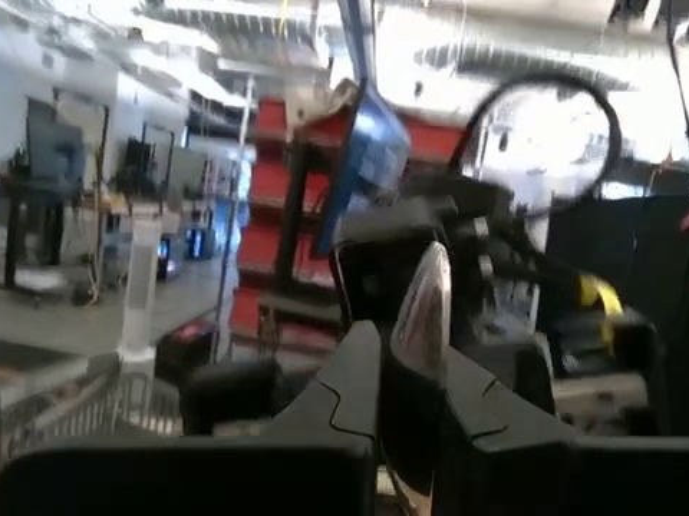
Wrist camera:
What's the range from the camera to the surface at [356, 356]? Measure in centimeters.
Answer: 8.3
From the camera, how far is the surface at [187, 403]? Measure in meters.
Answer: 0.193
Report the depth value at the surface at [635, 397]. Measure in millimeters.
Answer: 163
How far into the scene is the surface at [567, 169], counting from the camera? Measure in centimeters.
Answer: 467.3
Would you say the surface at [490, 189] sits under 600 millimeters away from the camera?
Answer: yep
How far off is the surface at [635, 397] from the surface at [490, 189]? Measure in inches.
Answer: 4.9
